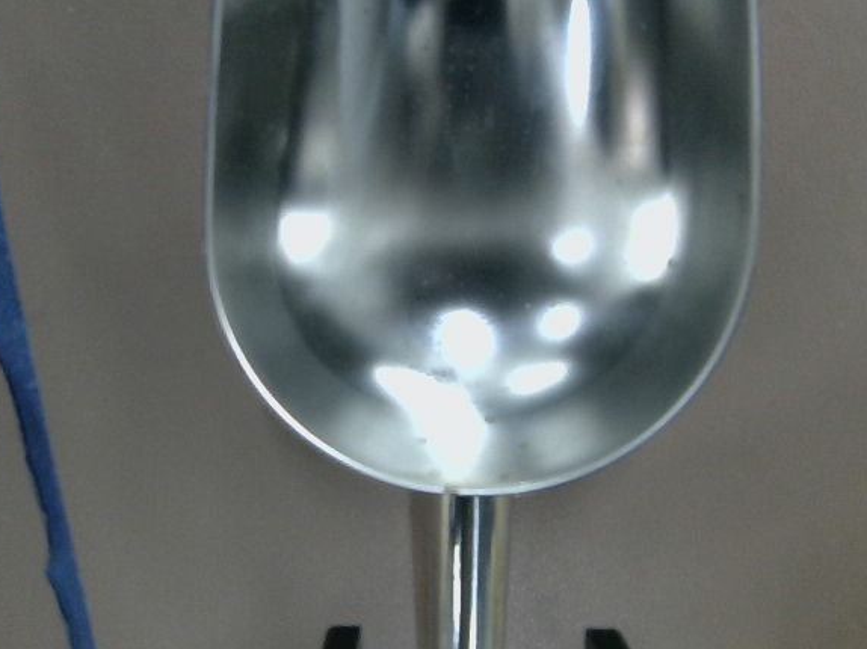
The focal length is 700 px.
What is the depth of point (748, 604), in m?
0.196
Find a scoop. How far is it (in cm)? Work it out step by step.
Location: (484, 171)
Opposite edges: (212, 288), (745, 288)
Apparent span = 745 - 212 = 533 px
True span ≈ 11.6 cm
Distance = focal length × true span / apparent span = 700 × 11.6 / 533 = 15.2 cm
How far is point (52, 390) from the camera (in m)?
0.181
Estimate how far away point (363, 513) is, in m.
0.189
